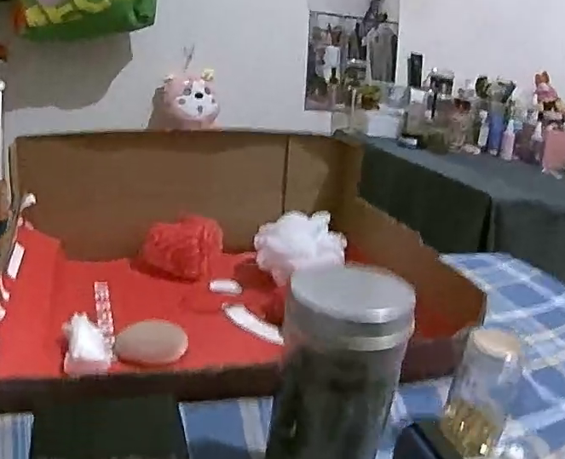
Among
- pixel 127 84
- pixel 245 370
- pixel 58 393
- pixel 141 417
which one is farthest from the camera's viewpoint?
pixel 127 84

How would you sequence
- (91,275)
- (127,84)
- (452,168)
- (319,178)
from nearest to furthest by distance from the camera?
(91,275) < (319,178) < (452,168) < (127,84)

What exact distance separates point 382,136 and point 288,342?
1315 mm

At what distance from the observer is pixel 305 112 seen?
1.48 meters

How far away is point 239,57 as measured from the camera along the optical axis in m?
1.36

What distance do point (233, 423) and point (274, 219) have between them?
31.0 cm

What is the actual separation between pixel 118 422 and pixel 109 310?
234 mm

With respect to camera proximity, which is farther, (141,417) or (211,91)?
(211,91)

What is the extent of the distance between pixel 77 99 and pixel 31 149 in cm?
86.3

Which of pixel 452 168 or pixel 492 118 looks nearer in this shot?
pixel 452 168

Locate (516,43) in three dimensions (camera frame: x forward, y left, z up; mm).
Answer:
(1667, -864, 669)

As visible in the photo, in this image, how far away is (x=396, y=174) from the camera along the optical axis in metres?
1.22

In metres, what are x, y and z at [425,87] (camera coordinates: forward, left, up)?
(1.559, -0.459, 0.443)

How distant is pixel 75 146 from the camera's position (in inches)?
19.14

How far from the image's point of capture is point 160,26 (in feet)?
4.15

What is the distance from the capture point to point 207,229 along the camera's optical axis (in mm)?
498

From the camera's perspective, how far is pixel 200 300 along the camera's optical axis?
1.540ft

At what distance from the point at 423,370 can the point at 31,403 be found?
276mm

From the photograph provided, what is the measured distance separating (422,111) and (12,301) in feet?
4.17

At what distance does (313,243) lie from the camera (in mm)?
507

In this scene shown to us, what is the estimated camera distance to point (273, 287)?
20.43 inches

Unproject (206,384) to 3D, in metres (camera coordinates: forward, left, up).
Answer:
(0.309, 0.045, -0.095)

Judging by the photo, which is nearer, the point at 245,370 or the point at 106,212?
the point at 245,370
